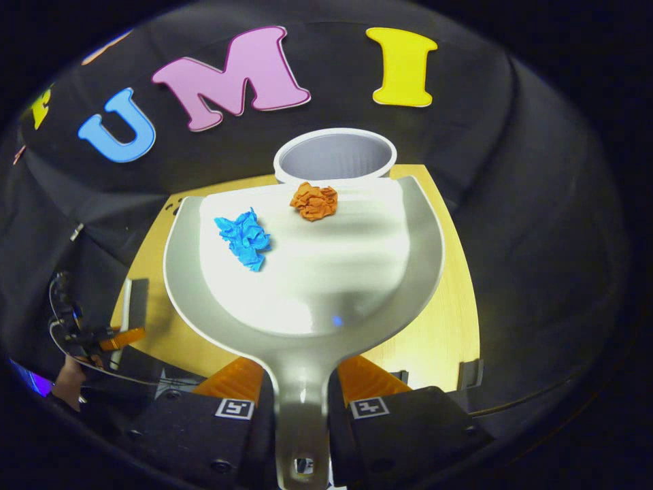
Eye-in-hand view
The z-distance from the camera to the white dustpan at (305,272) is 15 centimetres.
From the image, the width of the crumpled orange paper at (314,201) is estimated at 3 centimetres.
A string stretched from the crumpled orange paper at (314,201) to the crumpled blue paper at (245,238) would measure 6 centimetres.
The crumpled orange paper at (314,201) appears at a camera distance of 16 centimetres.
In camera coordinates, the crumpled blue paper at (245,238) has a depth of 15 centimetres.
